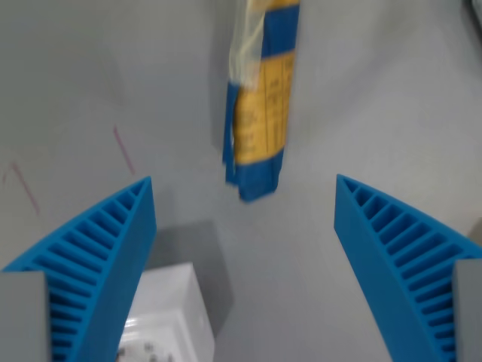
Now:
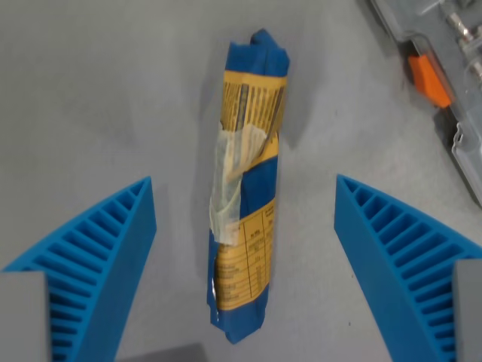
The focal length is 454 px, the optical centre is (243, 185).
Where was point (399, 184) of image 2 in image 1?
[420, 47]
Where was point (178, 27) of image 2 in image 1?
out of view
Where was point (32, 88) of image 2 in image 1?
out of view
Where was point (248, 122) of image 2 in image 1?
out of view
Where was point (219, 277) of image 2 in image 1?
[237, 125]
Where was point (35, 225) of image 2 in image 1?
[48, 82]
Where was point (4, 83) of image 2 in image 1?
out of view
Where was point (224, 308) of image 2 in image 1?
[240, 161]
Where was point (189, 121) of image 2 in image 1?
out of view
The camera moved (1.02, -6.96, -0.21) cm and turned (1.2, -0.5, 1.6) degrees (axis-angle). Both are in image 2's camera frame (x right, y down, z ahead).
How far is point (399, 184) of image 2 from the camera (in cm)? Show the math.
In image 1: (420, 47)
Lens distortion: small
With the camera's turn undone = (420, 47) rotated by (-1.2, 0.5, -1.6) degrees = (420, 52)
Disparity in y = 52 − 184 = -132 px
Pixels from centre = 52 − 185 = -133 px
Depth = (focal length × move down − pixels from centre × move ahead) ÷ disparity = (454 × (-6.96) − (-133) × (-0.21)) ÷ (-132) = (-3159.84 − 27.93) ÷ (-132) = -3187.77 ÷ (-132) = 24.1 cm
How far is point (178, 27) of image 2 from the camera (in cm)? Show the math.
In image 1: out of view, so can't triangulate
Depth by eye ≈ 21.5 cm
